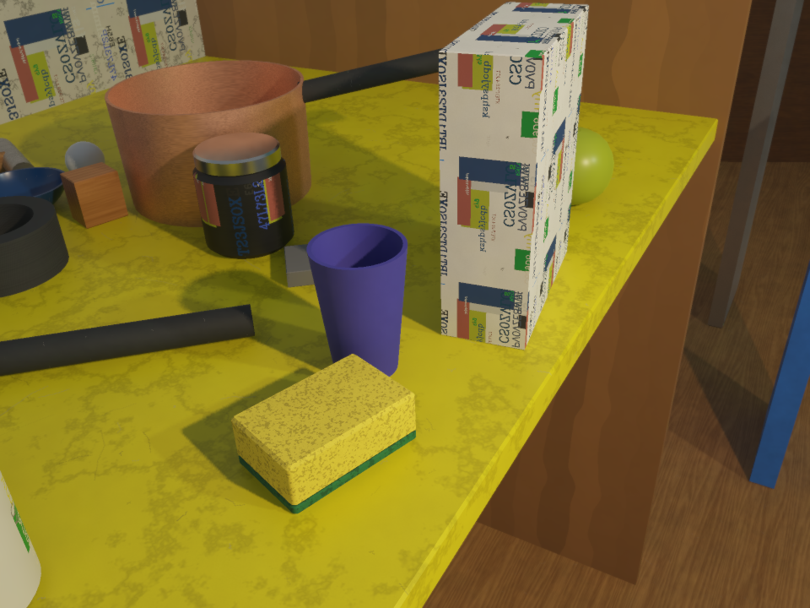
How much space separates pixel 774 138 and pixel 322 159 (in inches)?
114.11

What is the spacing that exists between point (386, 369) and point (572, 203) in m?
0.321

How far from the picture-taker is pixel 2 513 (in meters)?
0.352

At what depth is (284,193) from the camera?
0.683 m

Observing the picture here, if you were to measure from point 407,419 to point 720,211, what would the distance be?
8.901ft

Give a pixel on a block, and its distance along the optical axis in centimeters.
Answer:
[94, 194], 74.9 centimeters

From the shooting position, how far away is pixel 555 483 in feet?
4.712

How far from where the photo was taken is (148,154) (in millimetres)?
721

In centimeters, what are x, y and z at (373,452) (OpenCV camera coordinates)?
(-1.9, 8.9, 45.1)

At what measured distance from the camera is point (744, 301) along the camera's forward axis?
7.586 feet

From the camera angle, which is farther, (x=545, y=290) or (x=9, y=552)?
(x=545, y=290)

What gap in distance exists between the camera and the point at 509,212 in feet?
1.644

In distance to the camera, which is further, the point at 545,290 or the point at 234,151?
the point at 234,151

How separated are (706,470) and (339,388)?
4.857 ft

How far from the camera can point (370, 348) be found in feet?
1.663

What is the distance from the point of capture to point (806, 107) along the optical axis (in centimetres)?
312.6

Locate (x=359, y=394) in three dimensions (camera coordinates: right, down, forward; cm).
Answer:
(-2.8, 5.5, 45.8)

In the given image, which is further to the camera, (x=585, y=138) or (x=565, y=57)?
(x=585, y=138)

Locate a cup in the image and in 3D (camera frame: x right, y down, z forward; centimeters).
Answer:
(361, 292), at (-2.8, -0.7, 47.8)
